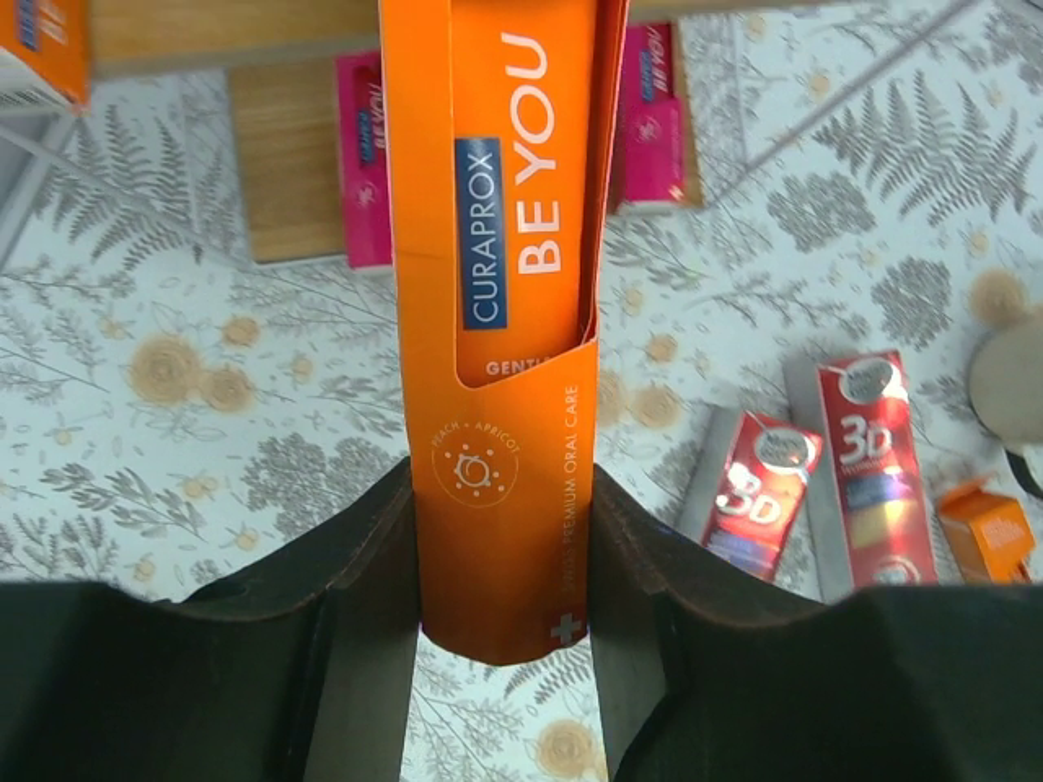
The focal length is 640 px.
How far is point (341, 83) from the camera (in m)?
0.366
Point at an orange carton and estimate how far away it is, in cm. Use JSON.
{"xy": [497, 85], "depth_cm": 9.9}
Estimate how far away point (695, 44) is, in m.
0.423
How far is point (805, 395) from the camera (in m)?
0.409
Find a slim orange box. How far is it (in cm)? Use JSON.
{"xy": [44, 74], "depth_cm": 14.6}
